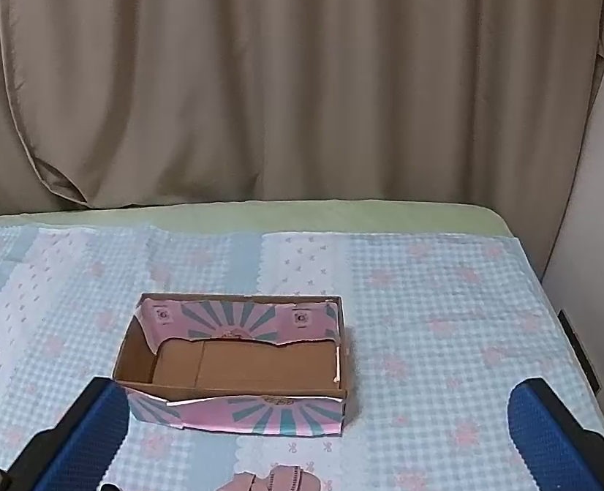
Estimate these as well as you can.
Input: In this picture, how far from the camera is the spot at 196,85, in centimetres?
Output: 92.7 centimetres
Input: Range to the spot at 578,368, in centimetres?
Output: 61.2 centimetres
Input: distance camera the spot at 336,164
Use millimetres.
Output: 1055 millimetres
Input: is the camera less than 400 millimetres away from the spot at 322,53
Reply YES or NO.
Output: NO
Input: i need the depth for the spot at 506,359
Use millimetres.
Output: 646 millimetres
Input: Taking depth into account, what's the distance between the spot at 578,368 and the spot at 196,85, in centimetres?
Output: 93.1 centimetres
